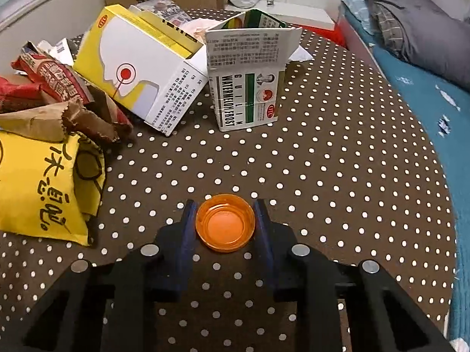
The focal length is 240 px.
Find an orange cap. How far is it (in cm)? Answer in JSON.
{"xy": [225, 227], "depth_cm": 11.9}
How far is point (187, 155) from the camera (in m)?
0.156
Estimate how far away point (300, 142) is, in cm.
16.2
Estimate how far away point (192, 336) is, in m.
0.087
